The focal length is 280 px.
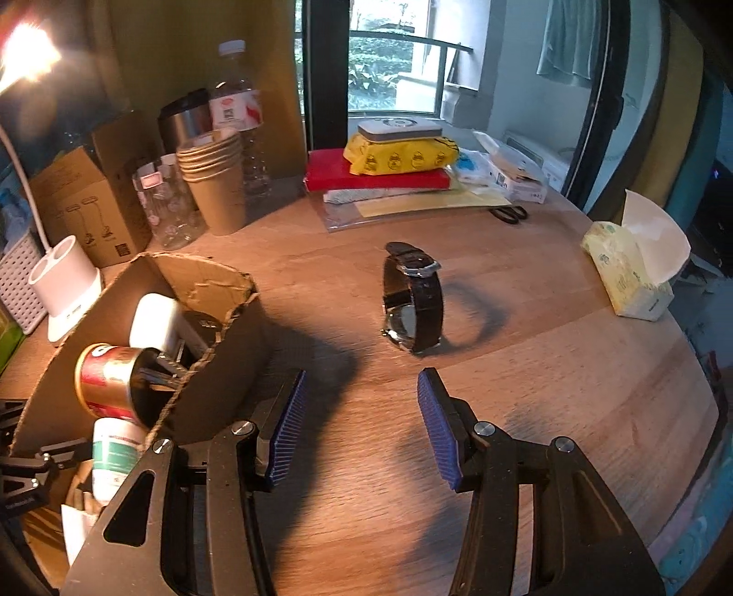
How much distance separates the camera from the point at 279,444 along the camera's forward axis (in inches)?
2.92

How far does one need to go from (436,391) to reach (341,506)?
0.322 ft

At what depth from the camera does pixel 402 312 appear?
0.213m

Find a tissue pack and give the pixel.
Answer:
(632, 271)

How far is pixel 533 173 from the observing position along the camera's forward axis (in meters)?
0.320

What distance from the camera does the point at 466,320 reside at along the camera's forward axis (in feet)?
0.717

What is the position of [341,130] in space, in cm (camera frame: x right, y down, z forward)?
(-3.7, -30.1, 44.0)

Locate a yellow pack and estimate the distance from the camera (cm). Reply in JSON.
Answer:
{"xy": [399, 161], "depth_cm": 30.2}

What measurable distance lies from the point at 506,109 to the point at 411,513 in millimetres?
2434

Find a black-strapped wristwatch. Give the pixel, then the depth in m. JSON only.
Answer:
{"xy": [412, 298], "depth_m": 0.168}

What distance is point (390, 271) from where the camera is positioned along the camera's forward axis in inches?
8.03

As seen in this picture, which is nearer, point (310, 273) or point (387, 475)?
point (387, 475)

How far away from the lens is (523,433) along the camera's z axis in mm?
154

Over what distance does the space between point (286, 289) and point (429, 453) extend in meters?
0.173

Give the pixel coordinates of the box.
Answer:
(115, 303)

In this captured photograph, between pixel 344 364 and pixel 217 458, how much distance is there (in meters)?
0.136

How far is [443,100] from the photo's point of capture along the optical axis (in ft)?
5.552

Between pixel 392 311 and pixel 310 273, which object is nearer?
pixel 392 311

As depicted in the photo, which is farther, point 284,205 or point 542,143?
point 542,143

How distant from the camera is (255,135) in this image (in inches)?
11.08

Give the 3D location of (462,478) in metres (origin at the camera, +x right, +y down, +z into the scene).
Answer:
(0.027, 0.048, 0.061)
